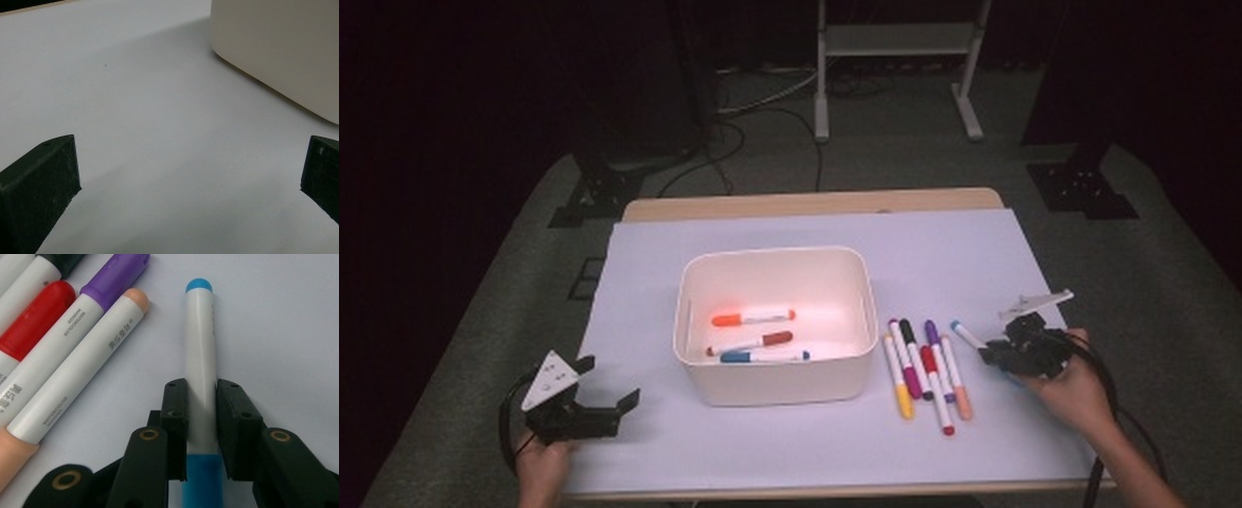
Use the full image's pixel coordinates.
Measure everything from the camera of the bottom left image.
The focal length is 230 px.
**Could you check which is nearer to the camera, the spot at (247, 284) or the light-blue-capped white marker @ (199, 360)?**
The light-blue-capped white marker @ (199, 360) is closer to the camera.

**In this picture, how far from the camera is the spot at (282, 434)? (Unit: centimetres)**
Roughly 6.6 centimetres.

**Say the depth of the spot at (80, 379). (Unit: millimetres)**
Maybe 109 millimetres.

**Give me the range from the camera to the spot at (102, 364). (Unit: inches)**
4.6 inches, roughly.

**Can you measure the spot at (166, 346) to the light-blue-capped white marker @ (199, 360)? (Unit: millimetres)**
Just about 35 millimetres.

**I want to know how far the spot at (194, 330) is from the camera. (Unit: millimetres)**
The spot at (194, 330) sits about 98 millimetres away.

